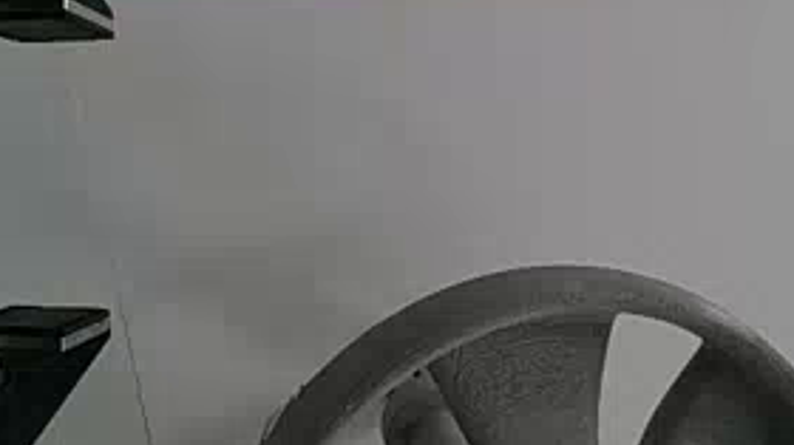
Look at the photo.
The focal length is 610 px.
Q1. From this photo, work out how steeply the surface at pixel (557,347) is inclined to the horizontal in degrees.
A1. About 3 deg.

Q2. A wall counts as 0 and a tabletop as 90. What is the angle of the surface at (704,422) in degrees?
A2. About 67 deg.

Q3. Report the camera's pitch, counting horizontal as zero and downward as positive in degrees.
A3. About 74 deg.

